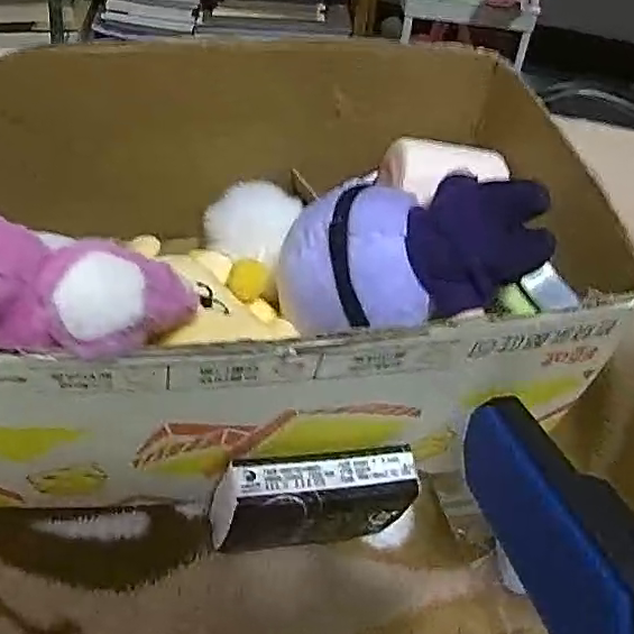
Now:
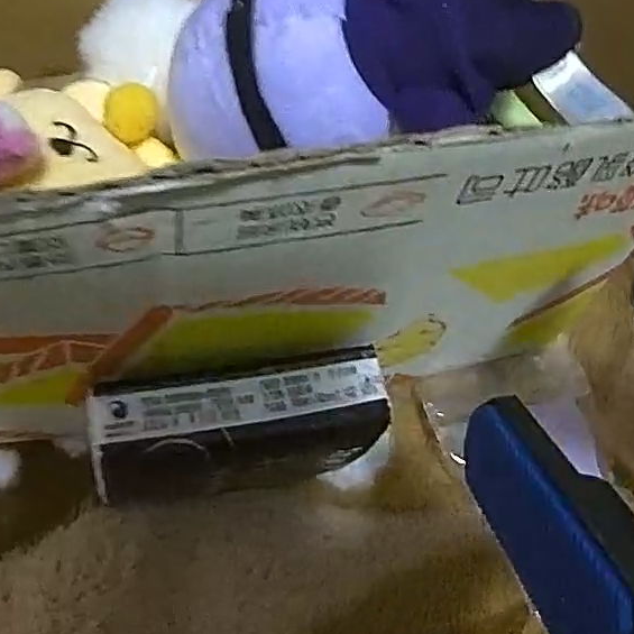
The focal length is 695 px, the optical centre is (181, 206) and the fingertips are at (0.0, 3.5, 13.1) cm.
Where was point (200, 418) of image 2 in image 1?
[301, 484]
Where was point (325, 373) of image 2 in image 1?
[379, 460]
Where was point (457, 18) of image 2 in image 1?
[476, 239]
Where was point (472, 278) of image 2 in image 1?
[475, 402]
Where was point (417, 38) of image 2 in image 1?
[450, 251]
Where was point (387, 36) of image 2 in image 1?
[432, 249]
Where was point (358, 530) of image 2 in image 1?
[387, 576]
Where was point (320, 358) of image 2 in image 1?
[375, 450]
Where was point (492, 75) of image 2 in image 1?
[494, 276]
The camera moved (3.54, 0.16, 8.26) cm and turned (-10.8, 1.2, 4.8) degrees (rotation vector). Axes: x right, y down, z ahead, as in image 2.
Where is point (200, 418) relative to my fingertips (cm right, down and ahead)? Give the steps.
Same point in image 1: (301, 484)
Lens distortion: too large to triangulate
Depth by eye ≈ 13.8 cm
Right of the camera ≈ 0.4 cm
Down from the camera ≈ 4.4 cm
Offset = (right, down, depth) − fingertips = (0.4, 4.4, 13.8) − (0.0, 3.5, 13.1) = (0.4, 0.9, 0.7) cm
Would closing now pinch that exact spot? maybe
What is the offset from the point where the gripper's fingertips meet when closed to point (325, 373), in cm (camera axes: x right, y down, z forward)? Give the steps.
Same point in image 1: (379, 460)
Lens distortion: too large to triangulate
Depth by eye ≈ 14.5 cm
Right of the camera ≈ 3.1 cm
Down from the camera ≈ 3.6 cm
Offset = (right, down, depth) − fingertips = (3.1, 3.6, 14.5) − (0.0, 3.5, 13.1) = (3.1, 0.1, 1.4) cm
Would closing now pinch that exact spot? maybe
